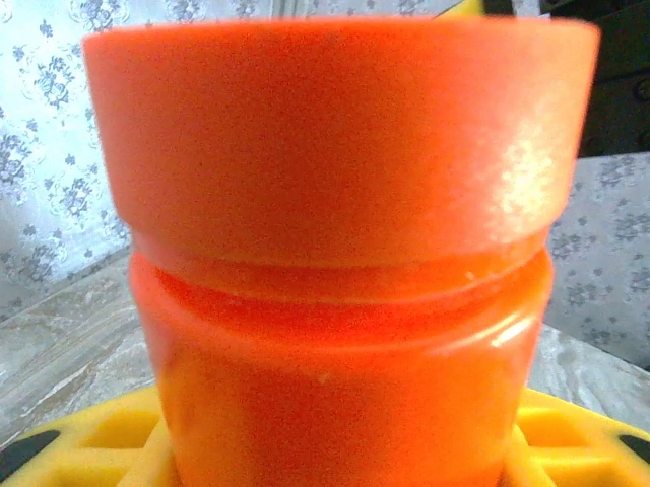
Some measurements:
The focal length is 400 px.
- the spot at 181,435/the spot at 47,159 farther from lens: the spot at 47,159
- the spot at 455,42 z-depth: 0.036 m
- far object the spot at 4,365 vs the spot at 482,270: the spot at 4,365
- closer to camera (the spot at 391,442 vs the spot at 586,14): the spot at 391,442
